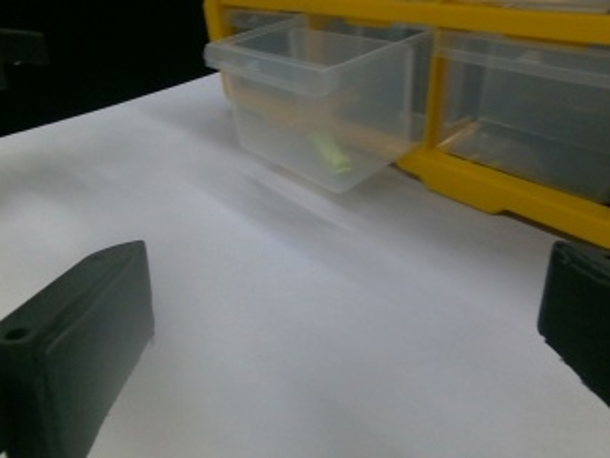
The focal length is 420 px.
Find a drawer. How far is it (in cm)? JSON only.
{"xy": [323, 94], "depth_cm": 21.3}
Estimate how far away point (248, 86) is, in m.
0.279
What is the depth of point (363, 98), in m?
0.237
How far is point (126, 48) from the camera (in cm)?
68.5
